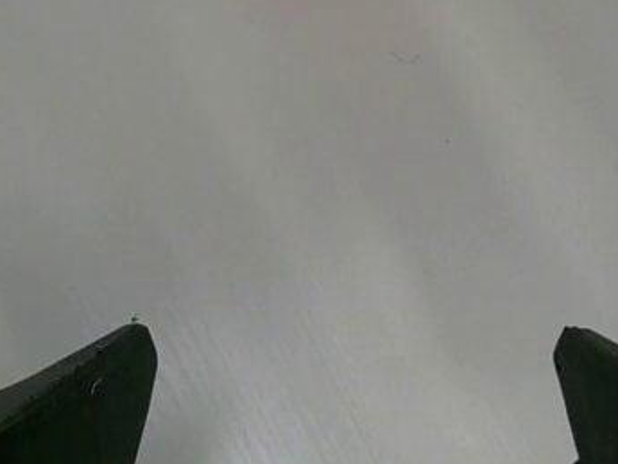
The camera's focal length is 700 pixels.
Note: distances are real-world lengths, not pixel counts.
Euclidean distance pixel (214, 312) to pixel (387, 337): 3.2 in.
pixel (160, 314) depth estimate: 11.5 in.
camera proximity pixel (214, 312) vs pixel (532, 389): Pixel (214, 312).
distance from camera to pixel (387, 337): 12.7 in.
pixel (51, 74) distance from viewpoint: 11.9 in.
